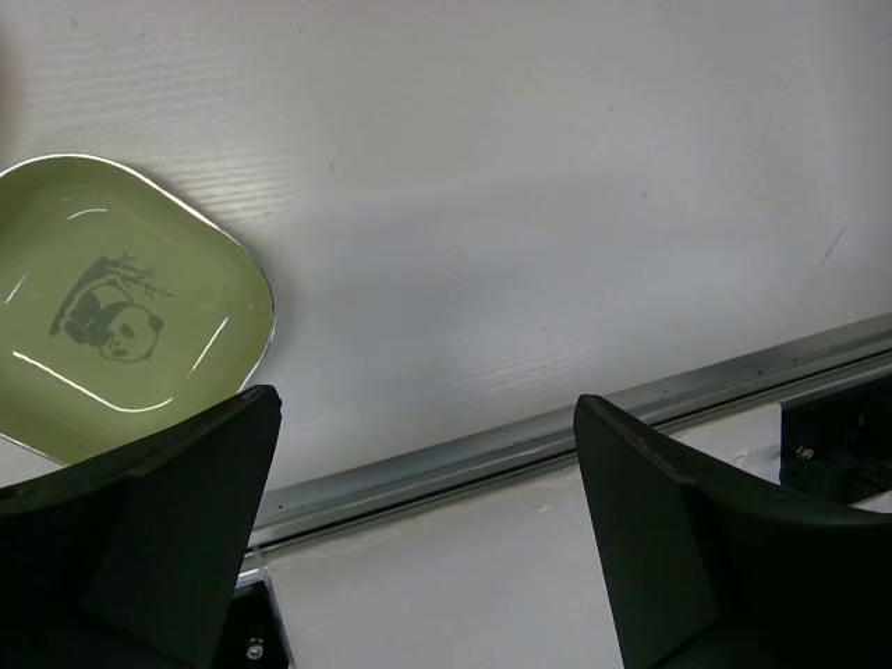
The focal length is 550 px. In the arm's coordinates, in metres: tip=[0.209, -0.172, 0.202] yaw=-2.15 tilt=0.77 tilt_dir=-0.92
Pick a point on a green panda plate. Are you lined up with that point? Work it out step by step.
Green panda plate: pixel (137, 307)
Going straight down, the gripper lands at: (339, 315)
Offset right in the picture ≈ -0.109 m
Offset up in the picture ≈ 0.008 m
Picture right, in the arm's axes = (cos(yaw), sin(yaw)) = (cos(-2.15), sin(-2.15)) = (-0.547, -0.837)
Picture up, in the arm's axes = (-sin(yaw), cos(yaw)) = (0.837, -0.547)
Move = offset right × picture right + offset up × picture up = -0.109 × (-0.547, -0.837) + 0.008 × (0.837, -0.547) = (0.066, 0.087) m
Target = tip + move = (0.209, -0.172) + (0.066, 0.087) = (0.275, -0.085) m
Length of the move = √(0.066² + 0.087²) = 0.109 m
Lined up (within 0.02 m)? 0.109 ≥ 0.02, so no
